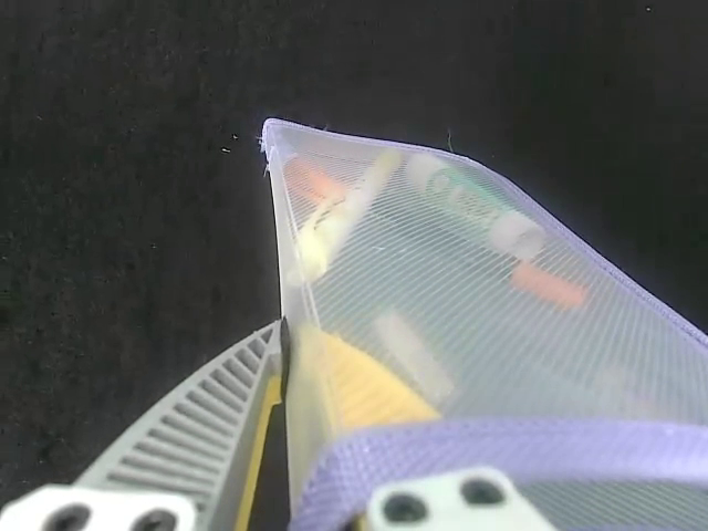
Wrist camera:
From pixel 35,326, how far is pixel 626,152?
A. 18.3 cm
B. 33.2 cm
-> B
How far apart, point to point, are pixel 517,179 and pixel 76,461?
A. 28.2 cm
B. 15.1 cm
-> A
Pixel 635,155 from pixel 342,467, distance?
A. 28.2 cm
B. 56.4 cm
-> A
